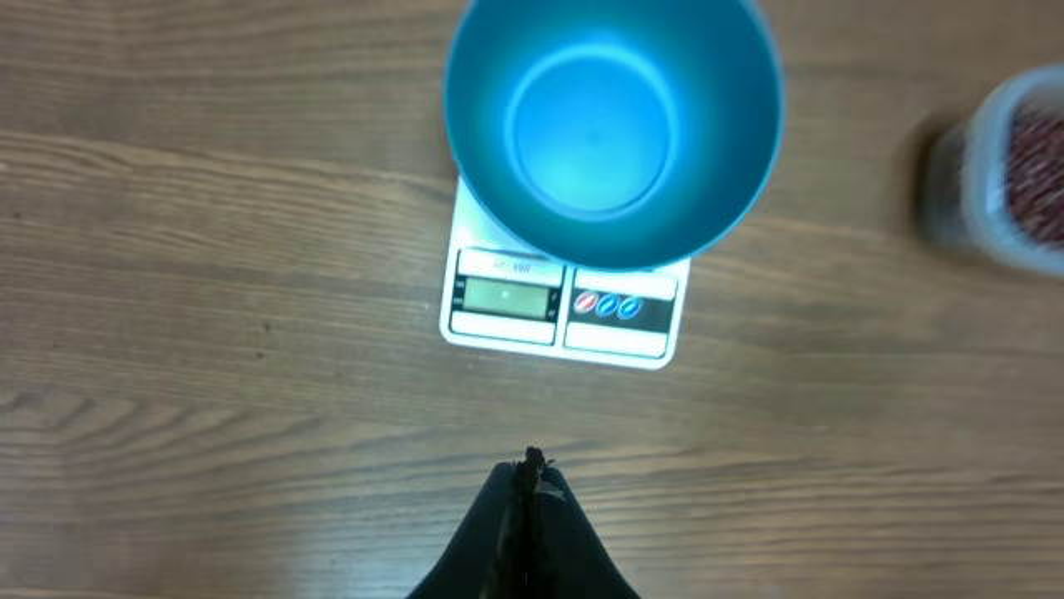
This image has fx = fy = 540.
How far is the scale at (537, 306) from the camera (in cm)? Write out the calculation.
Real span ≈ 15.3 cm
Opposite edges: (448, 260), (684, 298)
Apparent span = √((684 - 448)² + (298 - 260)²) = 239 px
Distance from the camera = focal length × real span / apparent span = 540 × 15.3 / 239 = 34.6 cm
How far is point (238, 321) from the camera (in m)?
0.34
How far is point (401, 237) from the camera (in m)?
0.35
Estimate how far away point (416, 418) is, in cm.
35.5
